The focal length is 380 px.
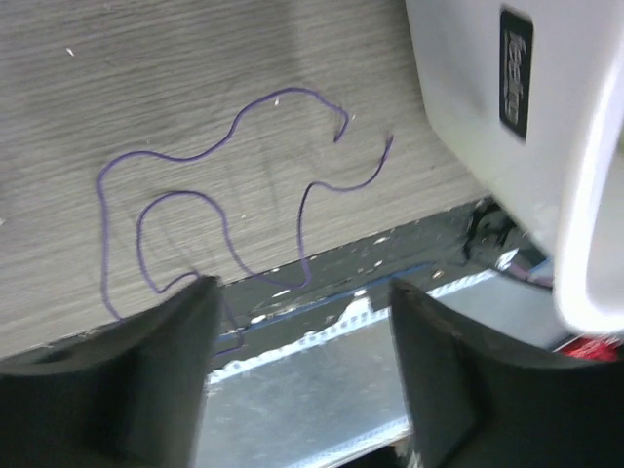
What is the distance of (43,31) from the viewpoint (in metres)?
0.151

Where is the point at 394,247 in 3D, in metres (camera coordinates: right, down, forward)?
(0.069, 0.009, 0.326)

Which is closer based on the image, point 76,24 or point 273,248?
point 76,24

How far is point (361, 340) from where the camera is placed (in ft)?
1.349

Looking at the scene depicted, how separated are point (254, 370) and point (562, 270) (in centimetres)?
30.8

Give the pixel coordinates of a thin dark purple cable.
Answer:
(222,142)

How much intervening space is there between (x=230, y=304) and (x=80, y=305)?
0.337 feet

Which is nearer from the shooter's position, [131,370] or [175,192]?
[131,370]

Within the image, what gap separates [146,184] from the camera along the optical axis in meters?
0.210

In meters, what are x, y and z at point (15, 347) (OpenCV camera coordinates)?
(-0.200, 0.075, 0.254)

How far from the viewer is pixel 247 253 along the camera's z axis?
271mm

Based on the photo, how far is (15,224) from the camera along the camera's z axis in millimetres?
199

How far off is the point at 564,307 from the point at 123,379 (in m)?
0.150

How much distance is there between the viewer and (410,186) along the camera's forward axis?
11.17 inches

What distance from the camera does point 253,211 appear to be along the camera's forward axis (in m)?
0.248

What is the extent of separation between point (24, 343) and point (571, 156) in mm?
319

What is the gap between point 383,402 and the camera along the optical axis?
558mm

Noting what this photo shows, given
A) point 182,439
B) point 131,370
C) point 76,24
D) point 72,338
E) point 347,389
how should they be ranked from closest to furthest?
point 131,370 < point 182,439 < point 76,24 < point 72,338 < point 347,389
